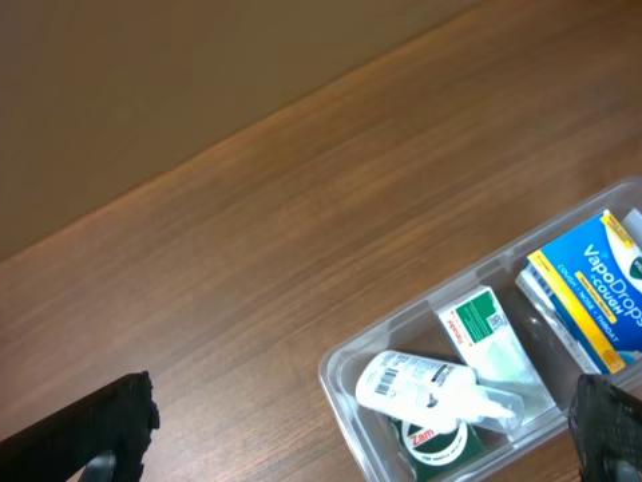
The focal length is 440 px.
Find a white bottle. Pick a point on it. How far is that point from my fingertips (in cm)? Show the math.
Where the fingertips would meet: pixel (360, 395), depth: about 9.5 cm
White bottle: pixel (424, 390), depth: about 34.9 cm
Ahead = object depth - fingertip depth = 34.9 - 9.5 = 25.4 cm
Right of the fingertips: about 4.9 cm
Down from the fingertips: about 8.5 cm
Total distance = sqrt(ahead^2 + right^2 + down^2) = sqrt(25.4^2 + 4.9^2 + 8.5^2) = 27.2 cm
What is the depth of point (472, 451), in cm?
36.5
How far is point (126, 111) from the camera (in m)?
0.470
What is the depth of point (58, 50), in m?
0.386
